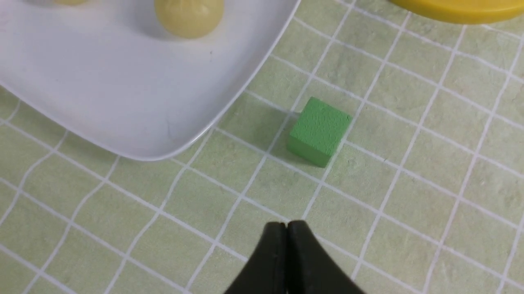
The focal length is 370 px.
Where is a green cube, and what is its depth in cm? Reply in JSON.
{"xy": [319, 130], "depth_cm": 26.2}
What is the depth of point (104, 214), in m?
0.275
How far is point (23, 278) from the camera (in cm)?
26.0
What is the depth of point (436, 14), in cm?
33.0
